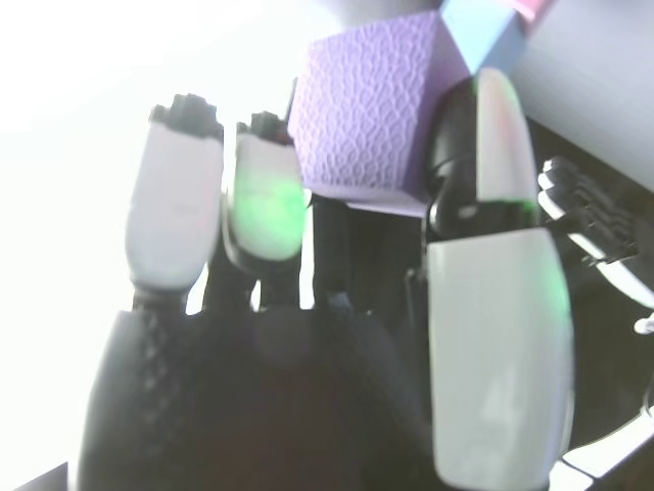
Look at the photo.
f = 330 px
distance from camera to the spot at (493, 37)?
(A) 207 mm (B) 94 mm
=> (A) 207 mm
